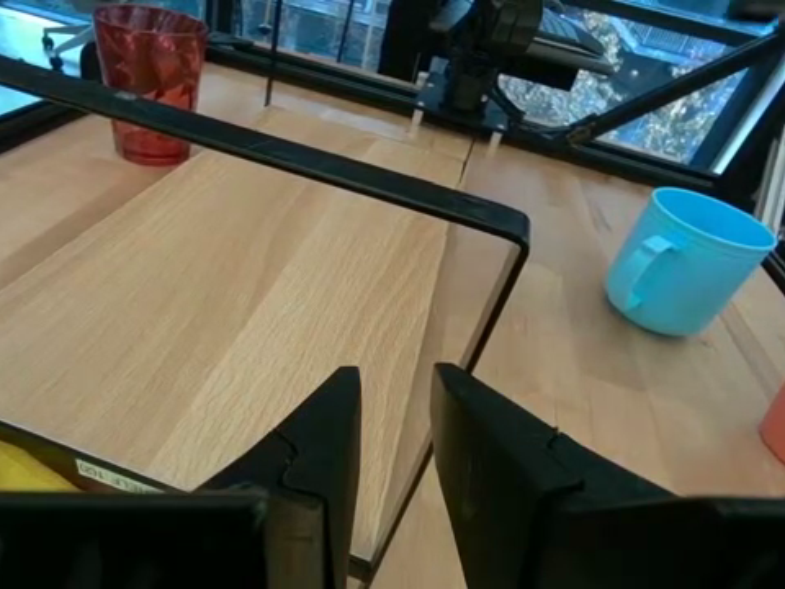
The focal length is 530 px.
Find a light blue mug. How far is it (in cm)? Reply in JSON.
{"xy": [699, 244], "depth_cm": 36.2}
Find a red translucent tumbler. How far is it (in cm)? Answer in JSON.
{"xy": [149, 38], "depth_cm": 41.3}
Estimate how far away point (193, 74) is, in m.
0.45
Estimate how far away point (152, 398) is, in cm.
21.9
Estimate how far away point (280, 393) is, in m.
0.23
